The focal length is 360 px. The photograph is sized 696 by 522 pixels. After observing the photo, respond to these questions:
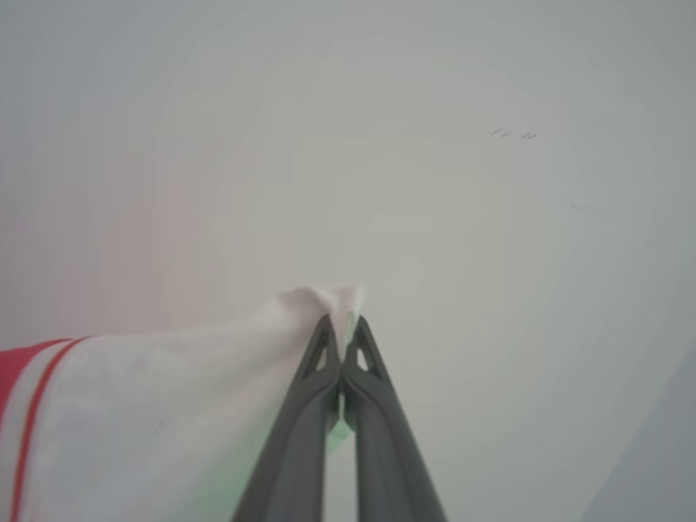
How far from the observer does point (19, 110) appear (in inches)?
9.47

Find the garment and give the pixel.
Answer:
[150, 405]

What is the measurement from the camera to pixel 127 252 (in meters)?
0.24

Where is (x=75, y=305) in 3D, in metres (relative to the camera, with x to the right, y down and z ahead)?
(-0.184, 0.030, 0.234)

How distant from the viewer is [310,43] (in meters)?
0.29

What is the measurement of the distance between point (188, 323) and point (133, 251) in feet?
0.21

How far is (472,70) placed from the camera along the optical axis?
0.31m

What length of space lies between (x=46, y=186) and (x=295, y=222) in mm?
173

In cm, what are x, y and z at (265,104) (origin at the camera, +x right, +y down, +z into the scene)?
(-6.3, -11.9, 27.1)

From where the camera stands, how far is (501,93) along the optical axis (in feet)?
1.01

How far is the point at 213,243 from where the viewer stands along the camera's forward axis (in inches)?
10.02

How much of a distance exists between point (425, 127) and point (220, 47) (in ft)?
0.56

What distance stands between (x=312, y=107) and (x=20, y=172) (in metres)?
0.21

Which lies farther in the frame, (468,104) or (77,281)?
(468,104)

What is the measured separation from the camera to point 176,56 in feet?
0.86

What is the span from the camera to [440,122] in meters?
0.29

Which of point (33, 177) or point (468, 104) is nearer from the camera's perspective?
point (33, 177)
